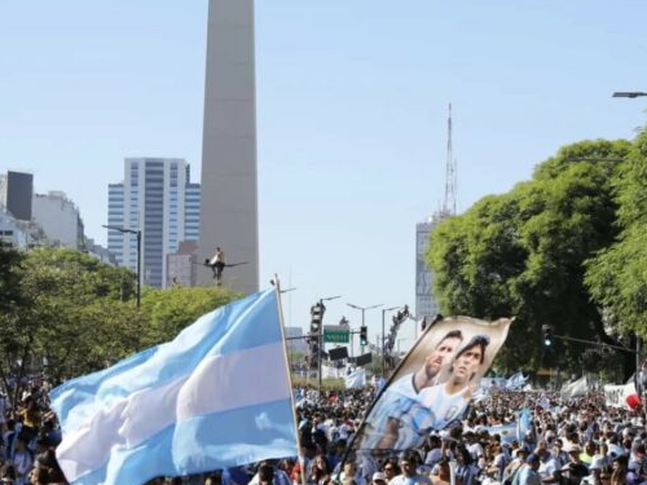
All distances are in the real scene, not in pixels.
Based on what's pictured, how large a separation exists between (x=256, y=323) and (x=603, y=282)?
106 feet

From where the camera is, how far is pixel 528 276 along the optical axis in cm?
7478

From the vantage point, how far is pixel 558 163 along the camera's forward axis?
78.1 metres

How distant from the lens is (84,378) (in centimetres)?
898

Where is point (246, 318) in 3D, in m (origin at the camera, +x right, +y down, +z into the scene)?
(-0.39, 0.38, 8.32)

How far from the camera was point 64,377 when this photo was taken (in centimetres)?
5636

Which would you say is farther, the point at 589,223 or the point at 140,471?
the point at 589,223

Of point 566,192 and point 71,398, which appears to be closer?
point 71,398

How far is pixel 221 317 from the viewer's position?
28.0 ft

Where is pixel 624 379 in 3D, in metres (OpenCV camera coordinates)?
(14.12, 6.44, 77.81)

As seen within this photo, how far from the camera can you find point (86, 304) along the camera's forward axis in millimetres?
58659

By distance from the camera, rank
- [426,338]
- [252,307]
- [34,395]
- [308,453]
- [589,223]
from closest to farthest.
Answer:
[252,307] < [426,338] < [308,453] < [34,395] < [589,223]

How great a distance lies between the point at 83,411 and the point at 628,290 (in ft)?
75.7

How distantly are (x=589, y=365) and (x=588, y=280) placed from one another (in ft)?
136

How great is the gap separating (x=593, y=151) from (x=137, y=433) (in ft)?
240

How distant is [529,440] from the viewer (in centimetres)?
2762

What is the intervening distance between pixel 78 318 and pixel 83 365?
217cm

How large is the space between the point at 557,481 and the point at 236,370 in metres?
7.71

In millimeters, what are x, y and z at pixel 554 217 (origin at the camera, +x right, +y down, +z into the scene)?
(10370, -1103, 74427)

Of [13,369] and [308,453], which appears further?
[13,369]

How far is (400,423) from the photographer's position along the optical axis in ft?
56.7

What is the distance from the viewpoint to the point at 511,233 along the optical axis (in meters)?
79.2

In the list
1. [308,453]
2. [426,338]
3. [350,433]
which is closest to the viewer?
[426,338]
